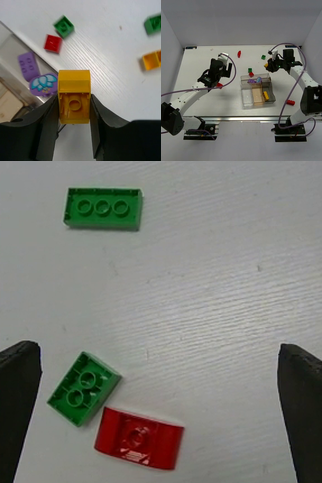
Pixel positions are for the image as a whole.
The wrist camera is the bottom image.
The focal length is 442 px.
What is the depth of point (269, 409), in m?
0.328
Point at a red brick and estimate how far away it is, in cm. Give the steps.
Position in the image: (141, 436)
Endpoints: (99, 429), (179, 450)
Apparent size = √((179 − 99)² + (450 − 429)²) = 83 px
True size ≈ 6.0 cm
Distance = focal length × true size ÷ apparent size = 442 × 6.0 ÷ 83 = 32.0 cm
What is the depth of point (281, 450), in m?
0.320
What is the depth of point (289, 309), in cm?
34.2
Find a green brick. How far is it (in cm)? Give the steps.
Position in the image: (83, 388)
Endpoints: (63, 417), (103, 362)
Apparent size = √((103 − 63)² + (417 − 362)²) = 68 px
True size ≈ 5.2 cm
Distance = focal length × true size ÷ apparent size = 442 × 5.2 ÷ 68 = 33.8 cm
